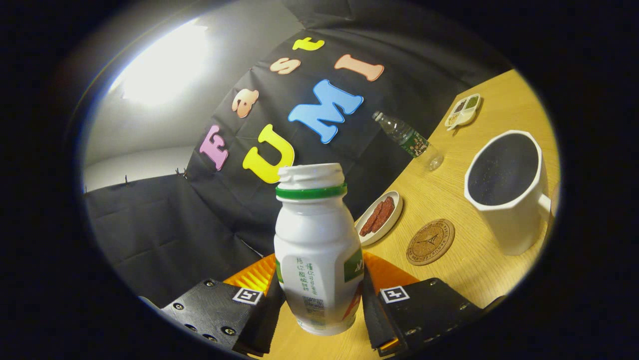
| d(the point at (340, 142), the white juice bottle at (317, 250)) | 0.682 metres. |
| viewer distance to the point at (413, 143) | 0.352 metres. |
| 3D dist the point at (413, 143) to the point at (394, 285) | 0.380 metres. |
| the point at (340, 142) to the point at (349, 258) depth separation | 0.622 metres. |
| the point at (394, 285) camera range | 0.072 metres. |
